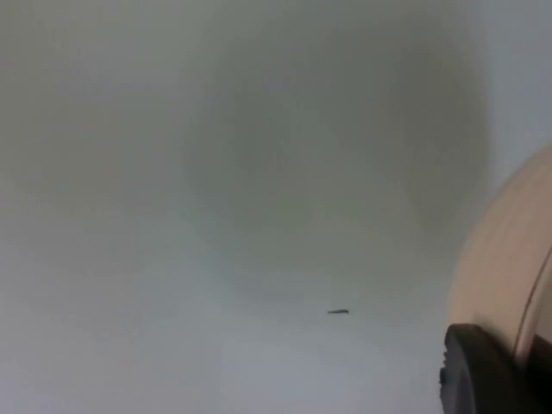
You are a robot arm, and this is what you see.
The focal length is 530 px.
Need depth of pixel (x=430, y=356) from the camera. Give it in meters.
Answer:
~0.260 meters
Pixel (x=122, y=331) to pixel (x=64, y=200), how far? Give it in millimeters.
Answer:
~57 millimeters
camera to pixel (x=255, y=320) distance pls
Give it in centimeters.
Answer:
~23.1 centimeters
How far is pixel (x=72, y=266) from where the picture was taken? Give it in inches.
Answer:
~8.1 inches
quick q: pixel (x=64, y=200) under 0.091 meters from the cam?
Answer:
no
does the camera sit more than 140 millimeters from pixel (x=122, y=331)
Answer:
yes
